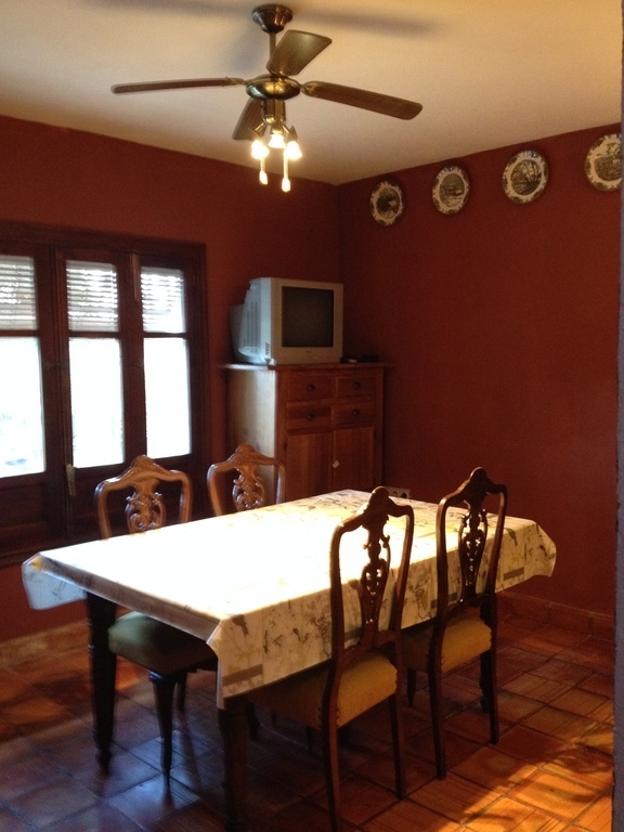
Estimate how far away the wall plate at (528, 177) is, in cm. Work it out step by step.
Opposite edges: (525, 149), (525, 204)
Physical span ≈ 28.8 cm
Span in the image = 204 - 149 = 55 px
Focal length ≈ 840 px
Distance = focal length * physical span / span in the image = 840 * 28.8 / 55 = 439.9 cm
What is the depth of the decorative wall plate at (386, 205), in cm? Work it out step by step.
Opposite edges: (386, 180), (386, 226)
Physical span ≈ 28.2 cm
Span in the image = 226 - 180 = 46 px
Distance = focal length * physical span / span in the image = 840 * 28.2 / 46 = 515.0 cm
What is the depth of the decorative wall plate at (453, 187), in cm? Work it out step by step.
Opposite edges: (451, 165), (451, 215)
Physical span ≈ 28.5 cm
Span in the image = 215 - 165 = 50 px
Distance = focal length * physical span / span in the image = 840 * 28.5 / 50 = 478.8 cm
